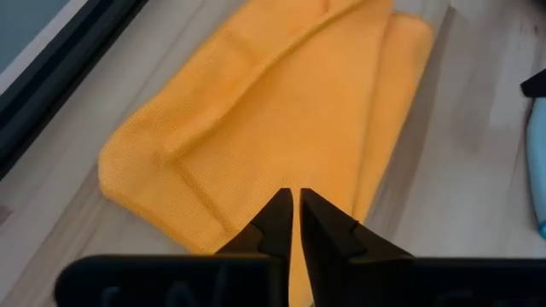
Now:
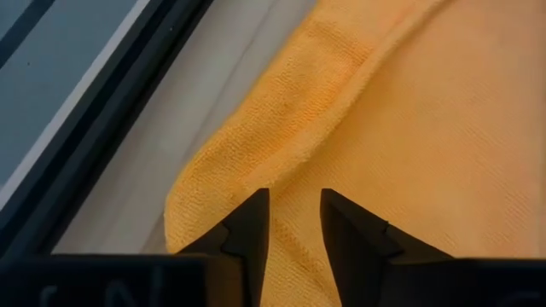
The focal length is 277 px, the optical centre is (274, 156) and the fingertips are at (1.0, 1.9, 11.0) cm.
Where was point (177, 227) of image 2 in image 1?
[109, 171]
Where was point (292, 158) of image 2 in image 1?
[200, 127]
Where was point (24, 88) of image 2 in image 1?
out of view
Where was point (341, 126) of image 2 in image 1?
[236, 108]
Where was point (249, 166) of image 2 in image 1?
[168, 131]
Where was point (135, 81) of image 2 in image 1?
[76, 61]
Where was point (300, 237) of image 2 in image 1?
[204, 183]
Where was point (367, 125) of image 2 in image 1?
[255, 109]
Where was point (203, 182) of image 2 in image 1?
[132, 140]
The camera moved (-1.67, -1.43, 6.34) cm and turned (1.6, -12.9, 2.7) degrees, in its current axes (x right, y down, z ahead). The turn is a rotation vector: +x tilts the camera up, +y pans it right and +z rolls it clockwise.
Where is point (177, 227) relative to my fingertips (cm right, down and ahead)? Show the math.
In image 1: (109, 171)
Lens distortion: small
Without the rotation = (109, 171) rotated by (-1.6, 12.9, -2.7) degrees = (185, 183)
Parallax in y = 183 - 227 = -44 px
Pixels from centre = 183 - 156 = 27 px
Depth = (focal length * move down - pixels from centre * move ahead) / parallax = (277 * (-1.43) - 27 * 6.34) / (-44) = (-396.11 - 171.18) / (-44) = -567.29 / (-44) = 12.9 cm
Right of the camera = (x - centre x) * depth / focal length = (177 - 274) * 12.9 / 277 = -4.5 cm
Down from the camera = (y - centre y) * depth / focal length = (227 - 156) * 12.9 / 277 = 3.3 cm
Offset = (right, down, depth) - fingertips = (-4.5, 3.3, 12.9) - (1.0, 1.9, 11.0) = (-5.5, 1.4, 1.9) cm
Between the fingers? no
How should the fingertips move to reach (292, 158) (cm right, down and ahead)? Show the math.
In image 1: (200, 127)
Lens distortion: small
Without the rotation = (200, 127) rotated by (-1.6, 12.9, -2.7) degrees = (263, 138)
Parallax in x = 263 - 292 = -29 px
Pixels from centre = 263 - 274 = -11 px
Depth = (focal length * move right - pixels from centre * move ahead) / parallax = (277 * (-1.67) - (-11) * 6.34) / (-29) = (-462.59 - (-69.74)) / (-29) = -392.85 / (-29) = 13.5 cm
Right of the camera = (x - centre x) * depth / focal length = (292 - 274) * 13.5 / 277 = 0.9 cm
Down from the camera = (y - centre y) * depth / focal length = (158 - 156) * 13.5 / 277 = 0.1 cm
Offset = (right, down, depth) - fingertips = (0.9, 0.1, 13.5) - (1.0, 1.9, 11.0) = (-0.1, -1.8, 2.5) cm
Between the fingers? no
